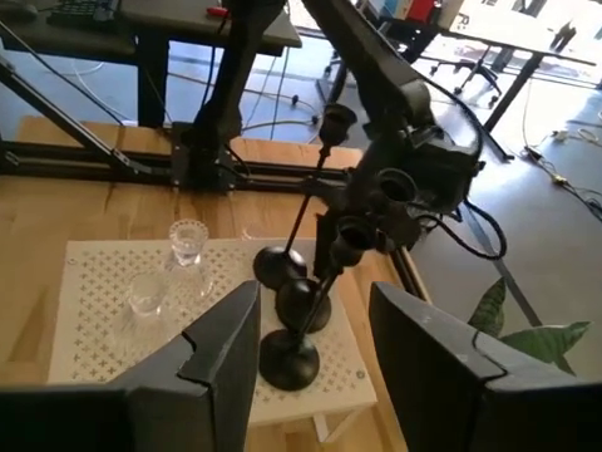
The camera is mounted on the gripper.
point (388, 24) distance from lens: 100.5 inches
point (295, 428) distance from lens: 21.4 inches
point (332, 364) distance from lens: 17.7 inches
point (269, 148) distance from lens: 37.8 inches
point (103, 175) distance from lens: 29.3 inches
point (597, 291) distance from lens: 93.3 inches
spatial distance point (388, 24) to point (269, 148): 79.5 inches
